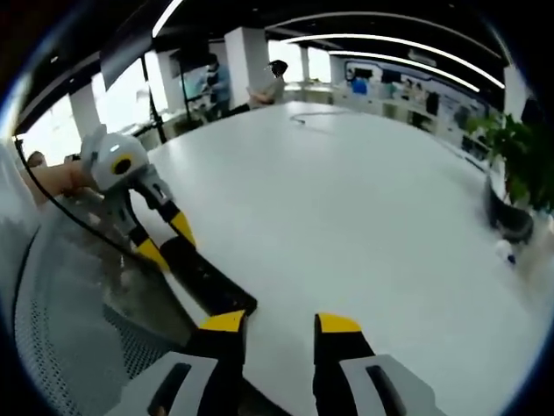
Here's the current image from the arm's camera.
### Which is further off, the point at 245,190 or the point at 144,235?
The point at 245,190, I'd say.

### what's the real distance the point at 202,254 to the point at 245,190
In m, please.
My estimate is 0.14 metres.

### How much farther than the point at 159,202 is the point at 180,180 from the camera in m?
It's 0.18 metres deeper.

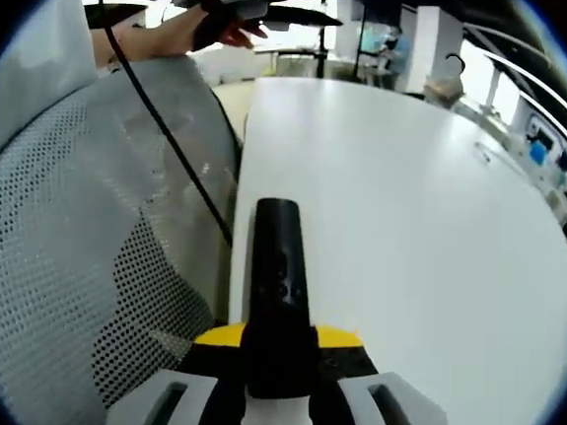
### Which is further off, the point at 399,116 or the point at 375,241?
The point at 399,116, I'd say.

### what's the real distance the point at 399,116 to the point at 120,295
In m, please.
My estimate is 0.60 metres.

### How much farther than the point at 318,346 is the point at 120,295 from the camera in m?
It's 0.03 metres deeper.

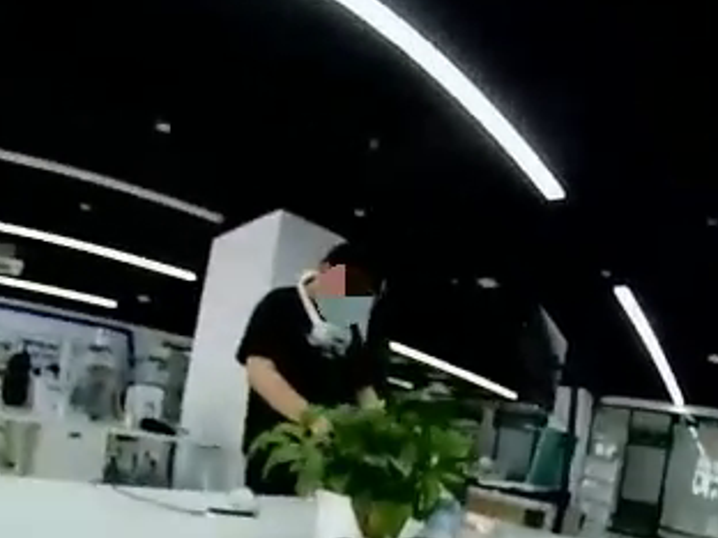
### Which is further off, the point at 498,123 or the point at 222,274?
The point at 222,274, I'd say.

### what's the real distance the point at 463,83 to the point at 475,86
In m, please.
My estimate is 0.06 metres.

